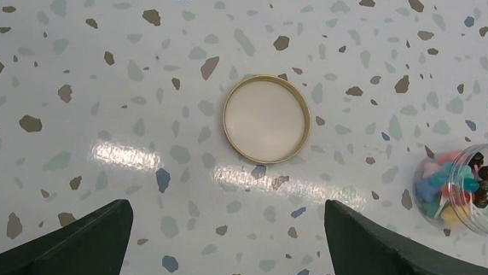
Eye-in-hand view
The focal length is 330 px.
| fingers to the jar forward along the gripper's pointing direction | 9.8 cm |
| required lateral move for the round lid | right |
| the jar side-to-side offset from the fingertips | 21.2 cm to the right |
